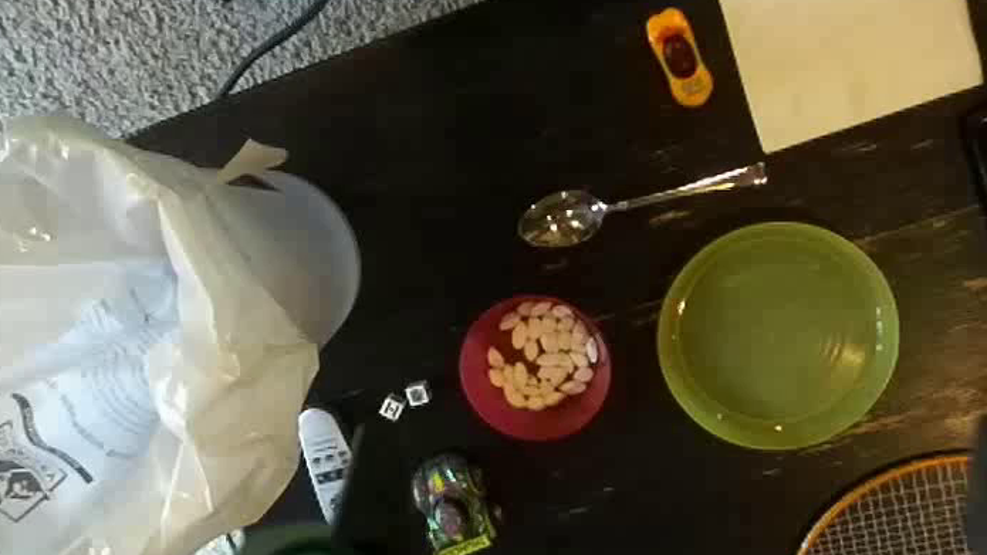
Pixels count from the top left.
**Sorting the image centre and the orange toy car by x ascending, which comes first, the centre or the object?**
The centre.

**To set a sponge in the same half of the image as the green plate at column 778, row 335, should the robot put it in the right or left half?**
Right.

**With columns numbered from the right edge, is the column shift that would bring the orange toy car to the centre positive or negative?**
Positive.

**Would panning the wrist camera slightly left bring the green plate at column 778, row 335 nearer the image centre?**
No.

